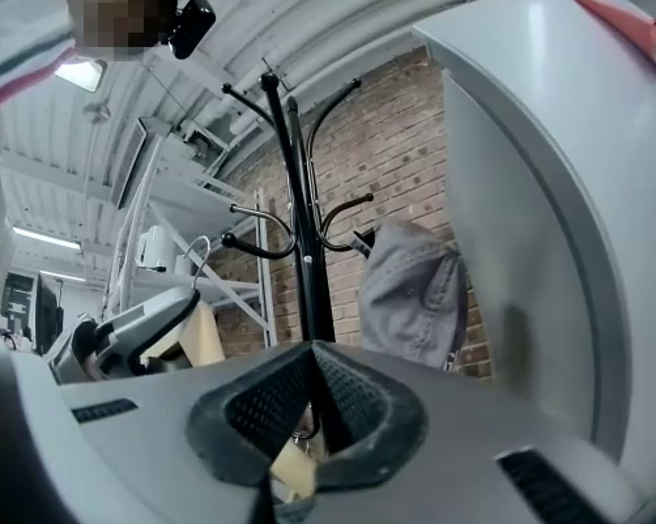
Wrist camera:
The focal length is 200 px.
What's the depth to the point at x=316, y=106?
~110.2cm
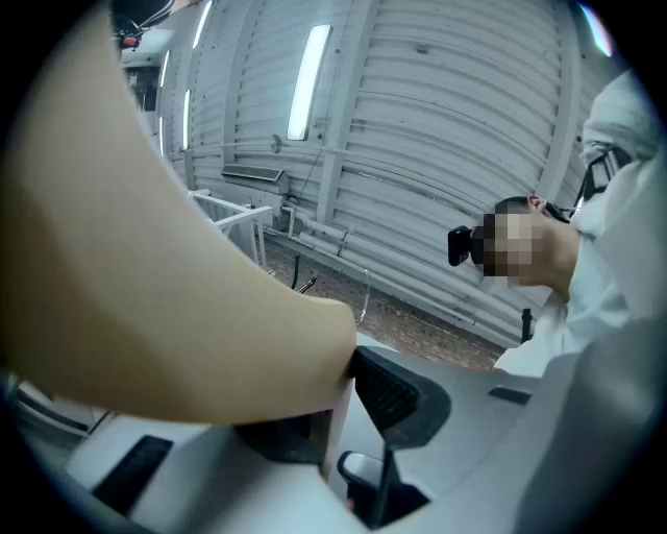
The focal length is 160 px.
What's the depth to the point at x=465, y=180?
~106.0cm
